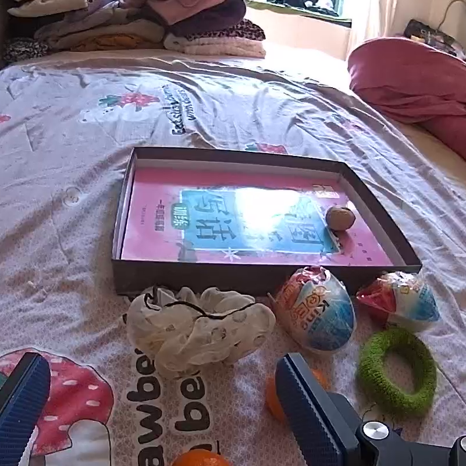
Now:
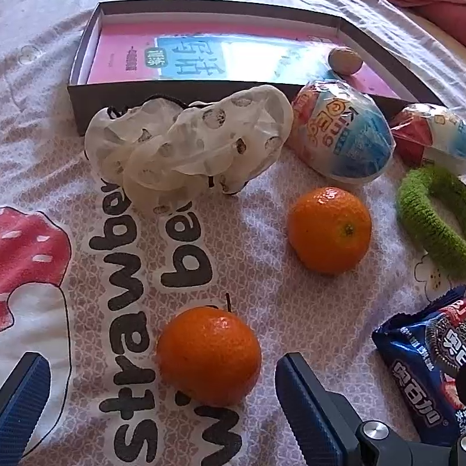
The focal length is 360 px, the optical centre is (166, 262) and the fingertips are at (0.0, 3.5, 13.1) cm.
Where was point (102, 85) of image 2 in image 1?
[137, 261]
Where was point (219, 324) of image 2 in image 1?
[210, 463]
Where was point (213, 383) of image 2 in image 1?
out of view
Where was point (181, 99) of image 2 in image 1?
[200, 285]
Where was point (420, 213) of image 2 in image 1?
[371, 375]
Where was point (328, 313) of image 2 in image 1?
[289, 450]
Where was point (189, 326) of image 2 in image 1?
[191, 461]
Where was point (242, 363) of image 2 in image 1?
out of view
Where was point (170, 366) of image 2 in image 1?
out of view
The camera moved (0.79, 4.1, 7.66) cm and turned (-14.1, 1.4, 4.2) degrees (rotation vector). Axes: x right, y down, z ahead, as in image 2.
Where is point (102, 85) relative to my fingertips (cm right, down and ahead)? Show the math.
Match in image 1: (137, 261)
Lens distortion: too large to triangulate
Depth by eye ≈ 20.0 cm
Right of the camera ≈ -3.9 cm
Down from the camera ≈ -10.9 cm
Offset = (right, down, depth) - fingertips = (-3.9, -10.9, 20.0) - (0.0, 3.5, 13.1) = (-3.9, -14.4, 6.9) cm
Would closing now pinch that exact spot? no
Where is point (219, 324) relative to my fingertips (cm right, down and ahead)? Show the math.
Match in image 1: (210, 463)
Lens distortion: too large to triangulate
Depth by eye ≈ 12.2 cm
Right of the camera = (x - centre x) · depth / focal length = (219 - 166) · 12.2 / 360 = 1.8 cm
Down from the camera = (y - centre y) · depth / focal length = (324 - 262) · 12.2 / 360 = 2.1 cm
Offset = (right, down, depth) - fingertips = (1.8, 2.1, 12.2) - (0.0, 3.5, 13.1) = (1.8, -1.4, -0.9) cm
Would closing now pinch that exact spot? maybe
